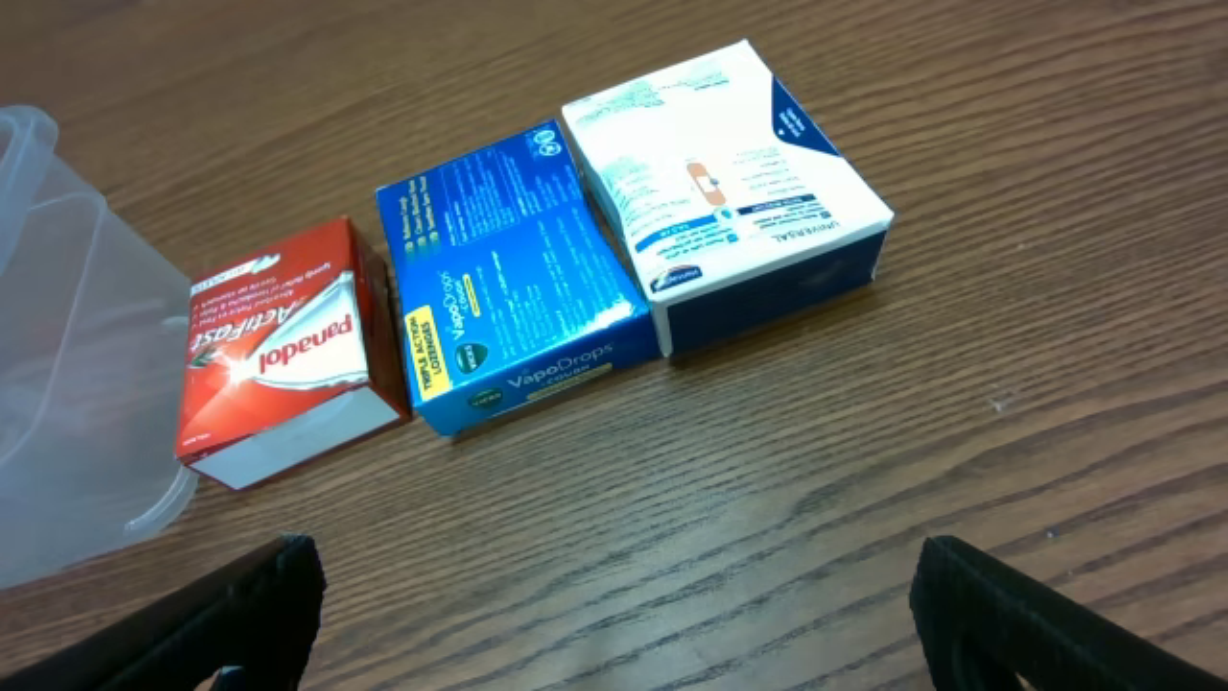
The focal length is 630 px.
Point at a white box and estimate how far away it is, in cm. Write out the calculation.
Location: (730, 192)
Opposite edges: (616, 235), (833, 147)
Size in the image = √((833 - 616)² + (235 - 147)²) = 234 px
Physical size ≈ 7.8 cm
Distance from the camera = focal length · physical size / size in the image = 630 · 7.8 / 234 = 21.0 cm
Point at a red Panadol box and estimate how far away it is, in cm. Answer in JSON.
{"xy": [279, 356], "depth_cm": 22.1}
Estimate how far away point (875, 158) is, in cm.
25.2
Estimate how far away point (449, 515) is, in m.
0.21
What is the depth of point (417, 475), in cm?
21.8
